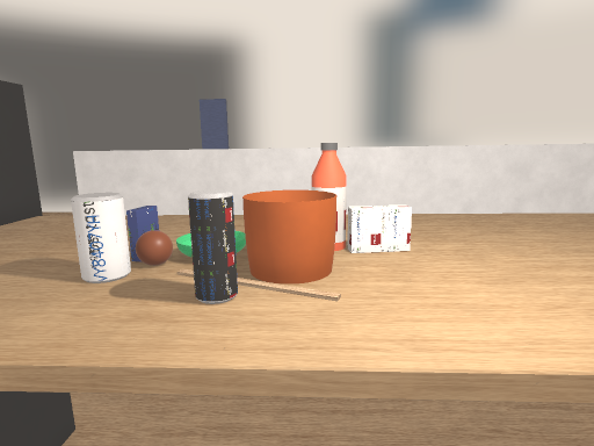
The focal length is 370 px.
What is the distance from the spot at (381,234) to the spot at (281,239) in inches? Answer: 9 inches.
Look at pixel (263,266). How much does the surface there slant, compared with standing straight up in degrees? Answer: 6 deg.
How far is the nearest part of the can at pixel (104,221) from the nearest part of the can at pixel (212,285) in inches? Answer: 6 inches.
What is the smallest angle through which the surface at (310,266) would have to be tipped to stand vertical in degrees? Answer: 6 deg.
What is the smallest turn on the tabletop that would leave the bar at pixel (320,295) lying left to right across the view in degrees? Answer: 25 deg.
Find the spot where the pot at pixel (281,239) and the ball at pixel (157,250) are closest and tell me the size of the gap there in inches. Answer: 5 inches.
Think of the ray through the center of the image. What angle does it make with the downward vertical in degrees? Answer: 78 deg.
